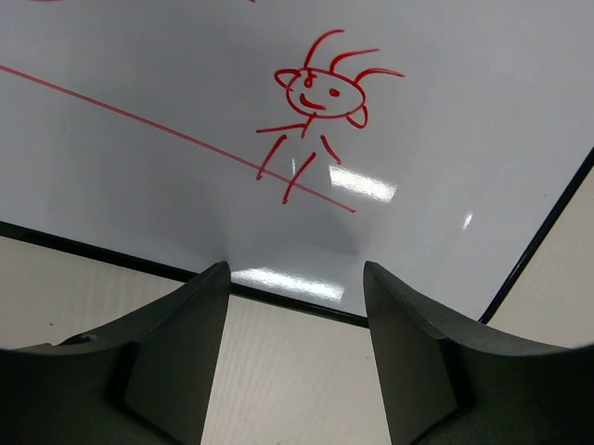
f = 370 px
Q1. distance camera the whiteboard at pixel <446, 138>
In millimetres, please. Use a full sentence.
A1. The camera sees the whiteboard at pixel <446, 138> at a depth of 147 mm.

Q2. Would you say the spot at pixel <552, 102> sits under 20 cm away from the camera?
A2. yes

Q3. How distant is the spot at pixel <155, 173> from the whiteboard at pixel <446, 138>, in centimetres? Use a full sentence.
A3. The estimated distance from the spot at pixel <155, 173> to the whiteboard at pixel <446, 138> is 11.7 cm.

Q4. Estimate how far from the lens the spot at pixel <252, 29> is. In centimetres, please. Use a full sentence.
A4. The z-distance from the camera to the spot at pixel <252, 29> is 12.4 cm.

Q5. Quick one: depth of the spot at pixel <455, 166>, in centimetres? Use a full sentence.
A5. In this image, the depth of the spot at pixel <455, 166> is roughly 15.2 cm.

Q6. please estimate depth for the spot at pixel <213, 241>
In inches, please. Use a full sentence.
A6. Measured from the camera, the spot at pixel <213, 241> is 6.1 in away.

